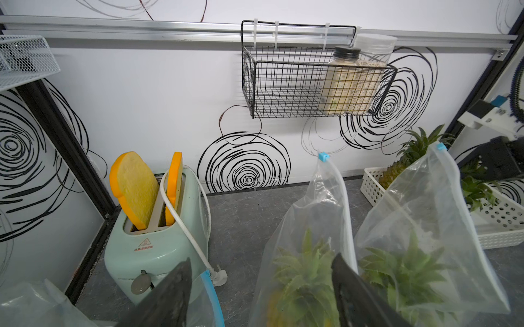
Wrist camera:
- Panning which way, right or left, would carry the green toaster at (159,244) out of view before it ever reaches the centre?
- right
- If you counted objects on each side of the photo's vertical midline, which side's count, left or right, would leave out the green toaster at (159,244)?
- right
